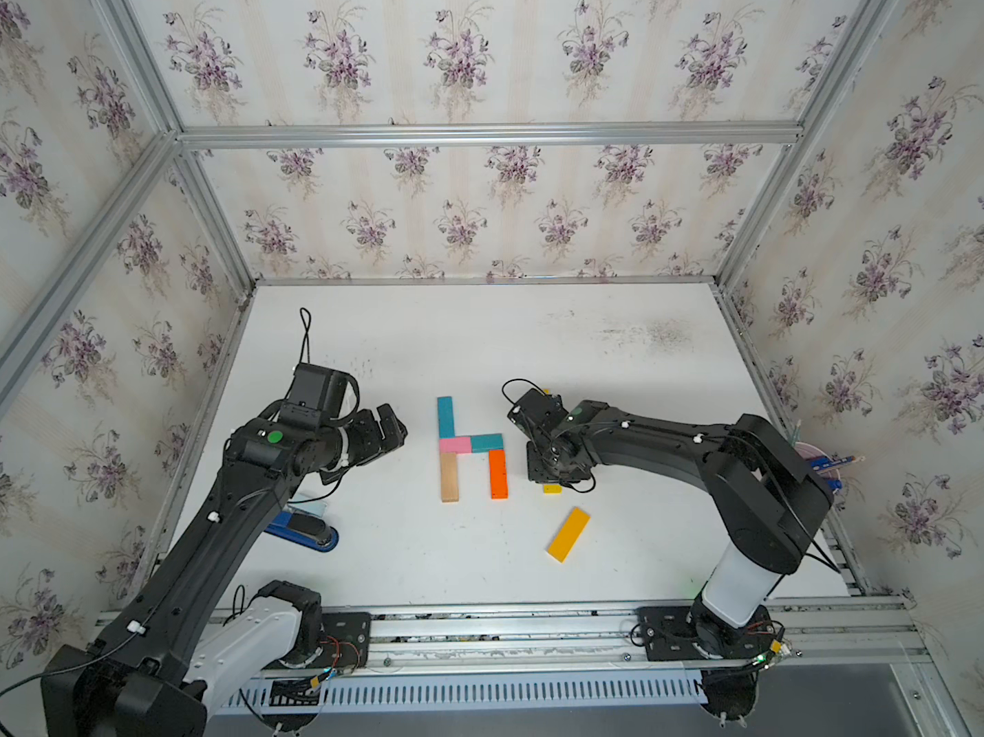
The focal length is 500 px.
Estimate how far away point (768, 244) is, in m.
1.13
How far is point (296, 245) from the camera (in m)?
1.18
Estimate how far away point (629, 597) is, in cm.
79.5
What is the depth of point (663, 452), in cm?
54.8
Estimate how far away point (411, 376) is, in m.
1.05
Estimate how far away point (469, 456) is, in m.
0.94
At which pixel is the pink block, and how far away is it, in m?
(457, 445), 0.942 m
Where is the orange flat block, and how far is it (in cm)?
(499, 489), 89.1 cm
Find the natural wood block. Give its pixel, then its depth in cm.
(448, 467), 91.6 cm
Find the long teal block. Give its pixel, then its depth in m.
(446, 429), 0.969 m
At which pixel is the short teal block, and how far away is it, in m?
(481, 443), 0.942 m
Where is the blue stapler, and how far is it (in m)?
(309, 532), 0.804 m
